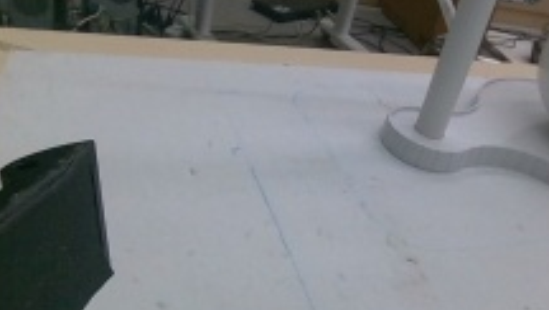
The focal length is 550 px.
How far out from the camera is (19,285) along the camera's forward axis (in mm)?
67

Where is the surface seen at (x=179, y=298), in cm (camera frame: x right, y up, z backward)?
(-3.8, -5.7, -22.7)

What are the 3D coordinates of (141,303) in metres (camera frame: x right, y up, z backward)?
(-0.052, -0.058, -0.221)

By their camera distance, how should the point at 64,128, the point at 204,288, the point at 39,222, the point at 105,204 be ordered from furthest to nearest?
the point at 64,128, the point at 105,204, the point at 204,288, the point at 39,222

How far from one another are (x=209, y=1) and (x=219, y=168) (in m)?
1.63

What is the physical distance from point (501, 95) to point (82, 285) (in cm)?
41.1

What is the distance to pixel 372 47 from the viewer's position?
7.619 feet

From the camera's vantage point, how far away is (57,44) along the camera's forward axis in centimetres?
42.4

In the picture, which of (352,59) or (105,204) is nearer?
(105,204)

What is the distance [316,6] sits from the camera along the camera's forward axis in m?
2.38

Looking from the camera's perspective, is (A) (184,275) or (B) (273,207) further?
(B) (273,207)

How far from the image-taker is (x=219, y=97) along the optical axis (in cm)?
36.7

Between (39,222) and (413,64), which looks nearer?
(39,222)

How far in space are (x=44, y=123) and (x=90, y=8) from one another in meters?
1.40

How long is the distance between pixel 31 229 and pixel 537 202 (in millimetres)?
330

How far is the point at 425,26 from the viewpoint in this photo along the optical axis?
2383mm

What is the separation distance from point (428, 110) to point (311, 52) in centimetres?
19.6

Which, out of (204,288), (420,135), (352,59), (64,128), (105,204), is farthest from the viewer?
(352,59)

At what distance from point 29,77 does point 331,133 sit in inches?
7.47

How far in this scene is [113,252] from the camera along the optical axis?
240 mm

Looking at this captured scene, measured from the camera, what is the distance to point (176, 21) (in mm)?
2029

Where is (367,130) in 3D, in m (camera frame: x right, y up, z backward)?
(0.063, 0.016, -0.367)

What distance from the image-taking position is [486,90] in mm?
432
